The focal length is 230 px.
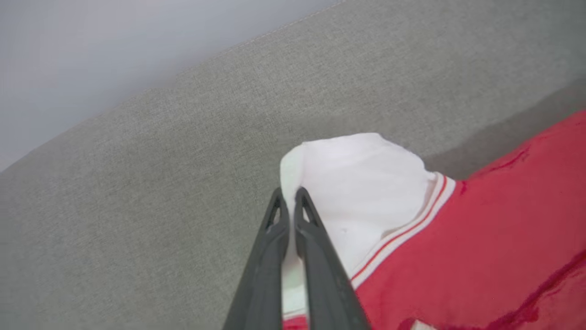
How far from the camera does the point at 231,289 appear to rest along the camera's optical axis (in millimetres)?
197

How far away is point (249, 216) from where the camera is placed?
8.06 inches

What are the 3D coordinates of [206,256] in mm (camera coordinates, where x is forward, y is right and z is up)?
(200, -76, -88)

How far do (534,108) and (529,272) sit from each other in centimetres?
16.3

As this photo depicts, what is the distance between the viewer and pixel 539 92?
223 mm

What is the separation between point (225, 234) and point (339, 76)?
0.19 meters

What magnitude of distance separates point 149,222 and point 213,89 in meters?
0.14

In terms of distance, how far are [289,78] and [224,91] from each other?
66mm

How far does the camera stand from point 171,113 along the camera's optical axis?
21.9 centimetres

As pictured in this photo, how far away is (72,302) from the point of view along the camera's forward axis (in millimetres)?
194

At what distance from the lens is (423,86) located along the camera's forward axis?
0.731 ft

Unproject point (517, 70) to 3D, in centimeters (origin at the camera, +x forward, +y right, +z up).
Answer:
(22.8, 24.3, 9.4)

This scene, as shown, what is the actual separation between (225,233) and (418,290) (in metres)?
0.17

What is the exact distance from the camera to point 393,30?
0.24 meters

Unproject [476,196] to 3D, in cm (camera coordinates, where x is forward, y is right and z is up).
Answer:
(19.8, 16.9, -3.5)

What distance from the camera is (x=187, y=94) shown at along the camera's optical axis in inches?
8.78

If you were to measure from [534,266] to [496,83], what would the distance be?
0.18 meters

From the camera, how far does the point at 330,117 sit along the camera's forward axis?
217mm
